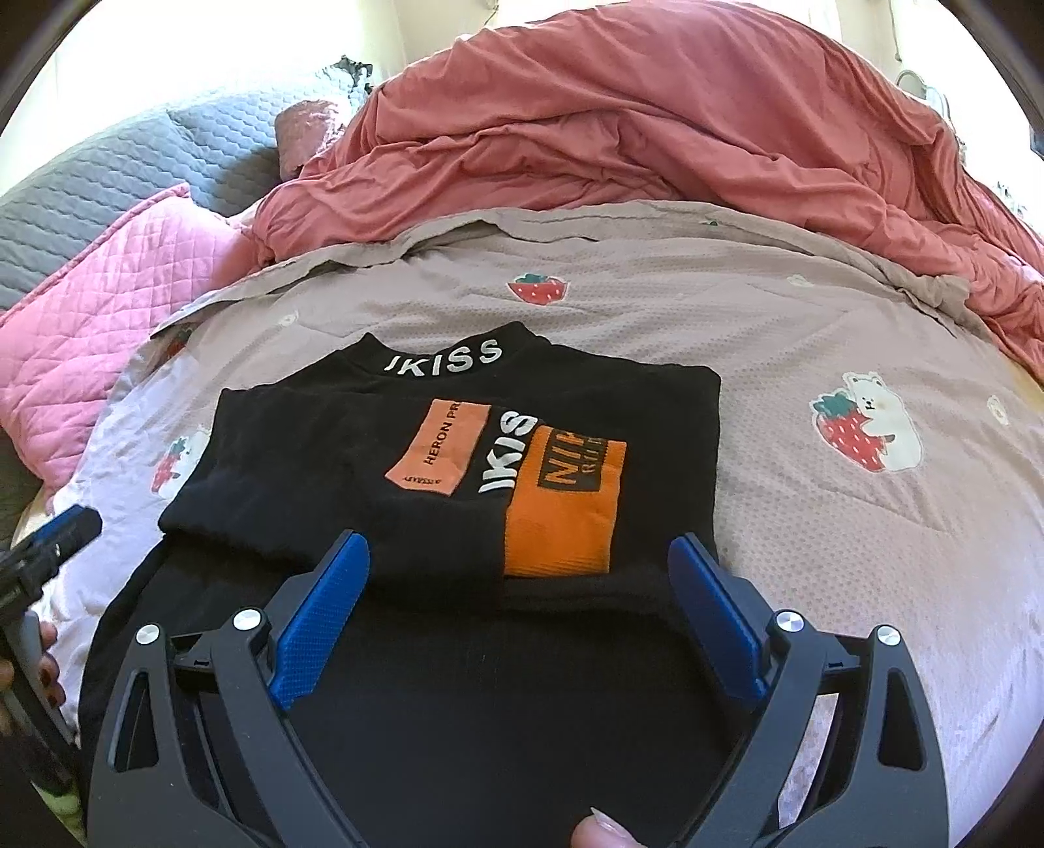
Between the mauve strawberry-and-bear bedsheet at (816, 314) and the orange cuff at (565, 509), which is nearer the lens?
orange cuff
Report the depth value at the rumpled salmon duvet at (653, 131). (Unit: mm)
382
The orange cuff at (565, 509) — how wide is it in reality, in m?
0.052
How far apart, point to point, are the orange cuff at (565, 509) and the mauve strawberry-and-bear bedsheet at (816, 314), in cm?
30.6
